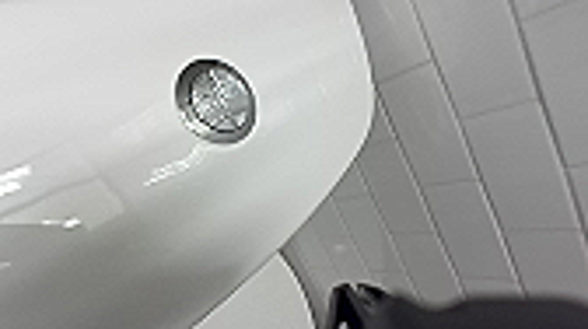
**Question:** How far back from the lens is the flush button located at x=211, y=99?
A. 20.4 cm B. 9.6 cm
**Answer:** A. 20.4 cm

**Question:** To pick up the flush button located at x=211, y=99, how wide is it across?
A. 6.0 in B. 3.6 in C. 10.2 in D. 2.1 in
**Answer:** D. 2.1 in

